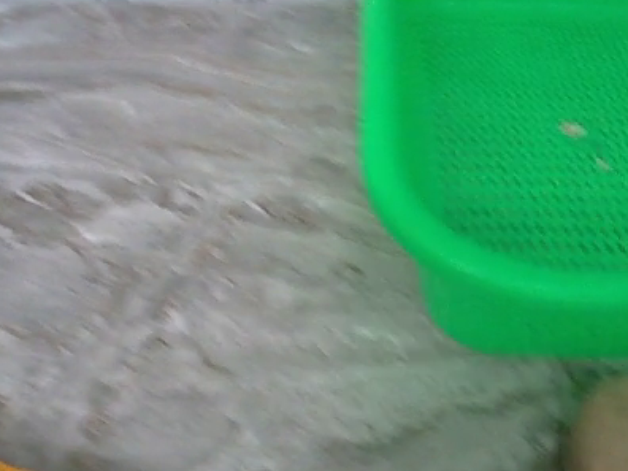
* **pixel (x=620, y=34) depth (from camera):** 0.447 m.
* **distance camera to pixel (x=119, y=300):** 0.297 m.
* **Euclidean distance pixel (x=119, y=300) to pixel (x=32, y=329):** 0.041 m.
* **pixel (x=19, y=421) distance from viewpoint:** 0.255 m.
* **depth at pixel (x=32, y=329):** 0.286 m.
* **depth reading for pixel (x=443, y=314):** 0.259 m.
